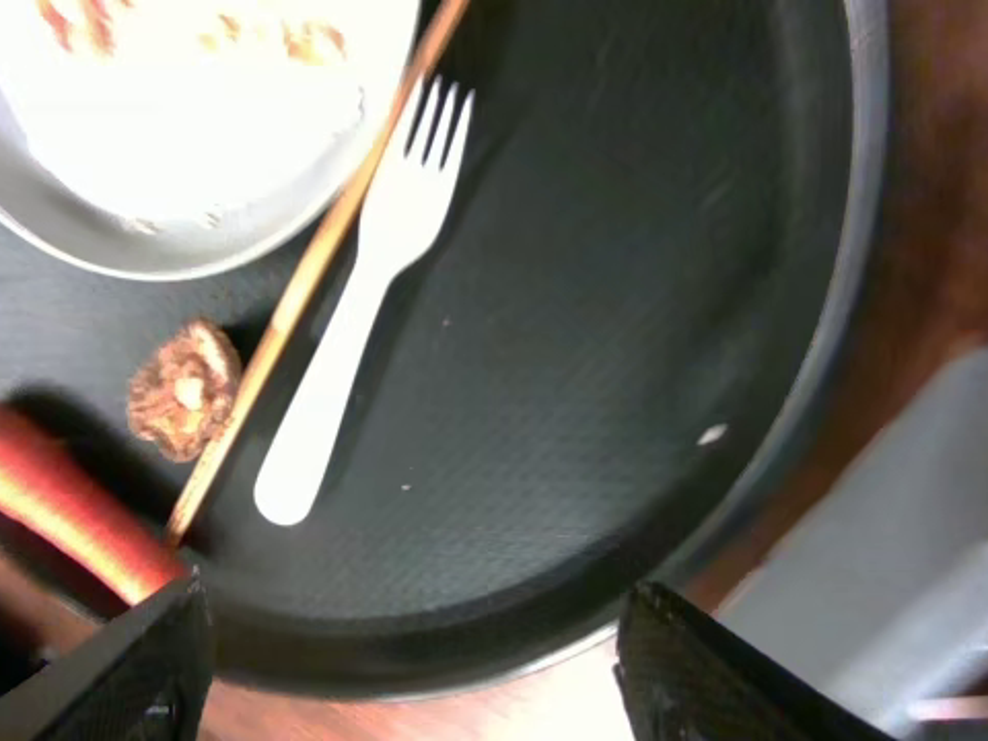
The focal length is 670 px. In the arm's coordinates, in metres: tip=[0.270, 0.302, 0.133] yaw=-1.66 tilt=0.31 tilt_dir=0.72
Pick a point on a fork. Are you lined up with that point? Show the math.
Fork: at (363, 270)
Going straight down, the gripper lands at: (511, 389)
Error right in the image: about -0.048 m
Error up in the image: about 0.040 m
Image right, in the arm's axes = (cos(yaw), sin(yaw)) = (cos(-1.66), sin(-1.66)) = (-0.089, -0.996)
Image up, in the arm's axes = (-sin(yaw), cos(yaw)) = (0.996, -0.089)
Move = error right * image right + error up * image up = -0.048 * (-0.089, -0.996) + 0.040 * (0.996, -0.089) = (0.044, 0.044) m
Goal = tip + move = (0.270, 0.302) + (0.044, 0.044) = (0.314, 0.346) m
Length of the move = sqrt(0.044^2 + 0.044^2) = 0.062 m
Lined up (within 0.02 m)? 0.062 >= 0.02, so no
